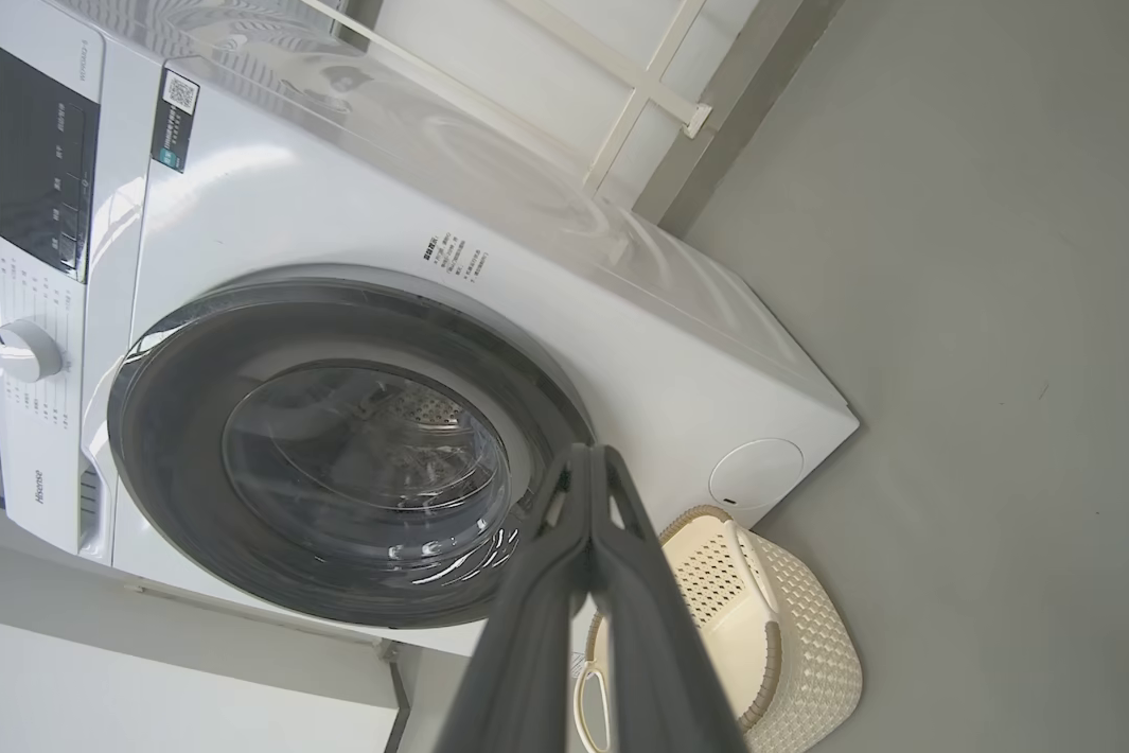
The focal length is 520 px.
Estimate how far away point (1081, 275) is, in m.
0.409
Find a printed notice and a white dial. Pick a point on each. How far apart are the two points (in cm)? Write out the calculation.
Printed notice: pixel (448, 251), depth ≈ 40.3 cm
White dial: pixel (24, 350), depth ≈ 41.5 cm
Offset across the image ≈ 37.0 cm
Depth offset = 41.5 - 40.3 = 1.2 cm
Distance = √(offset across the image² + depth offset²) = √(37.0² + 1.2²) = 37.0 cm
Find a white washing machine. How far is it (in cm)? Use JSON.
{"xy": [331, 313], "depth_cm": 38.3}
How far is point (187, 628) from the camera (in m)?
1.475
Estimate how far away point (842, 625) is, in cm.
46.1
